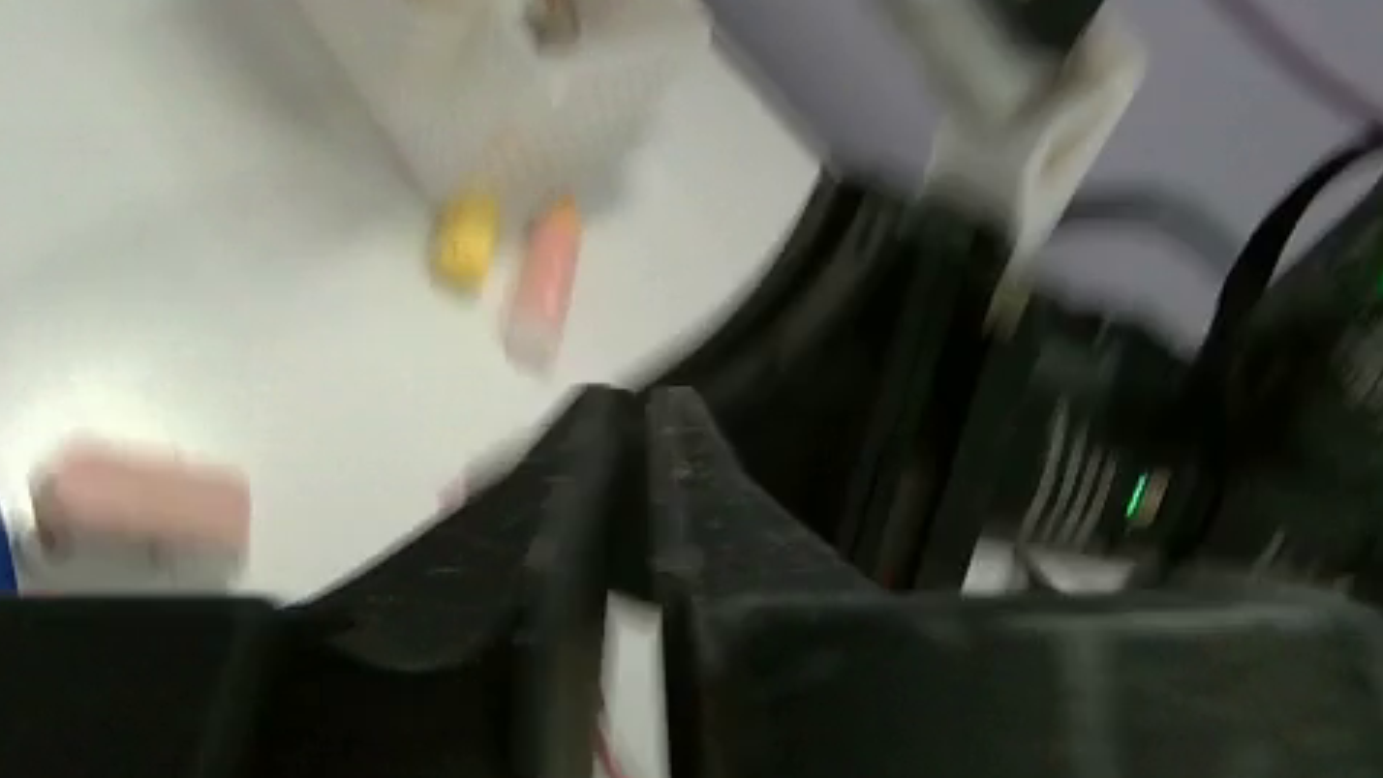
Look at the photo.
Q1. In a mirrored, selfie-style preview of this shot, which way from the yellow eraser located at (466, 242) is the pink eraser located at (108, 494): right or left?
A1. right

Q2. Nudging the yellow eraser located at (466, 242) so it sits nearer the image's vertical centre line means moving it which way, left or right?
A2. right

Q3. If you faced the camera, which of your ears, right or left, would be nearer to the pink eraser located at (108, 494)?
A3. right

